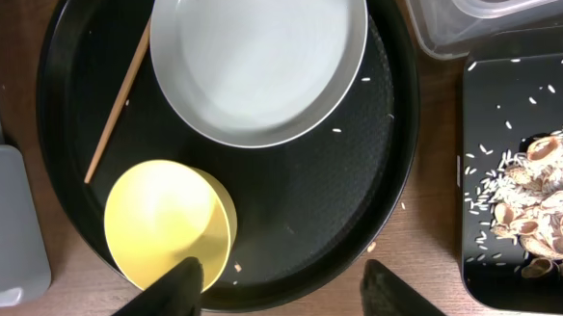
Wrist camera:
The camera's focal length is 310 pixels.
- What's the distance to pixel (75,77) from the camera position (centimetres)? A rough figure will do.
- 33 centimetres.
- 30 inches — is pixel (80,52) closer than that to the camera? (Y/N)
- Y.
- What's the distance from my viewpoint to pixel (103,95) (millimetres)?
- 321 millimetres.
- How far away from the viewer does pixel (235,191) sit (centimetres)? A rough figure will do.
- 30 centimetres.
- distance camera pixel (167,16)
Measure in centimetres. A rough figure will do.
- 28 centimetres.
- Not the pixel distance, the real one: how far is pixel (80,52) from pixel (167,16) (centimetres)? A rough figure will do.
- 12 centimetres.
